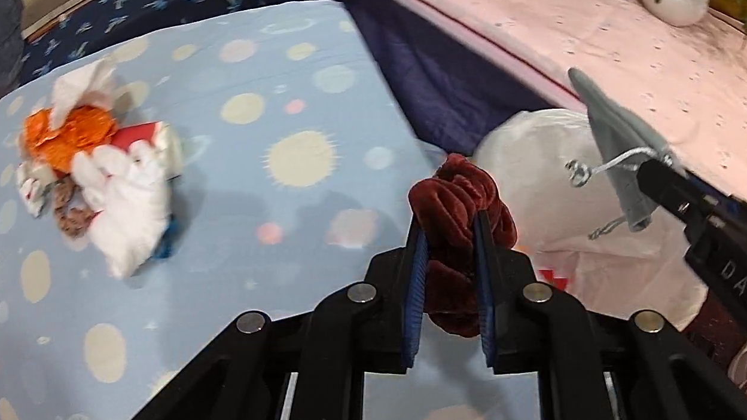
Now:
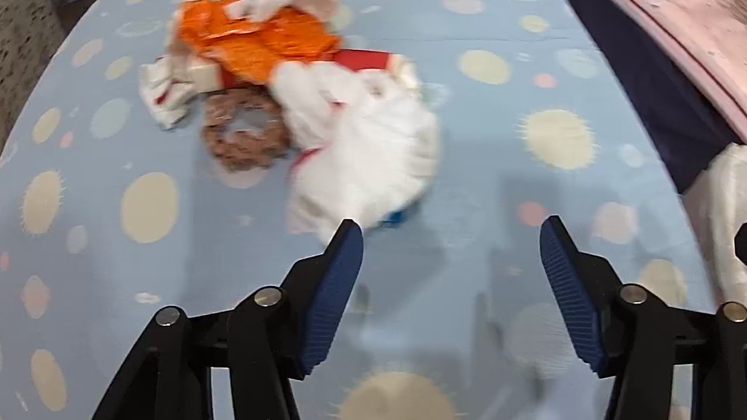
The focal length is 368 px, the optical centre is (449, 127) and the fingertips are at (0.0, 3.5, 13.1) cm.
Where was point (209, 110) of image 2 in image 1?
[56, 197]
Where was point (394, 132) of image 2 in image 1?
[141, 189]
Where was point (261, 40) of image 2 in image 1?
[64, 140]
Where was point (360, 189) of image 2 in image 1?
[123, 236]
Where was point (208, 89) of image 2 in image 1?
[52, 181]
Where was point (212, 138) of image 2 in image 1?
[59, 217]
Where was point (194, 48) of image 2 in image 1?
[33, 154]
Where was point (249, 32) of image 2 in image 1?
[54, 137]
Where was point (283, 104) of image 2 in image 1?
[80, 185]
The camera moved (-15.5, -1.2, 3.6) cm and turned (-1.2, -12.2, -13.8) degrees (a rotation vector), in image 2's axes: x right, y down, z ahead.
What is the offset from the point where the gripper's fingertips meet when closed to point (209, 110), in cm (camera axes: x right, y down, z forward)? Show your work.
Match in image 1: (56, 197)
Lens distortion: too large to triangulate
Estimated depth ≈ 22.7 cm
Right of the camera ≈ -17.5 cm
Down from the camera ≈ -1.2 cm
Offset = (right, down, depth) - fingertips = (-17.5, -1.2, 22.7) - (0.0, 3.5, 13.1) = (-17.5, -4.7, 9.6) cm
Would closing now pinch that exact spot? no
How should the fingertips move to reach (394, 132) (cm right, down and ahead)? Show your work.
Match in image 1: (141, 189)
Lens distortion: too large to triangulate
Estimated depth ≈ 20.7 cm
Right of the camera = (x - centre x) · depth / focal length = (394 - 449) · 20.7 / 368 = -3.1 cm
Down from the camera = (y - centre y) · depth / focal length = (132 - 127) · 20.7 / 368 = 0.3 cm
Offset = (right, down, depth) - fingertips = (-3.1, 0.3, 20.7) - (0.0, 3.5, 13.1) = (-3.1, -3.2, 7.6) cm
Would closing now pinch that exact spot? no
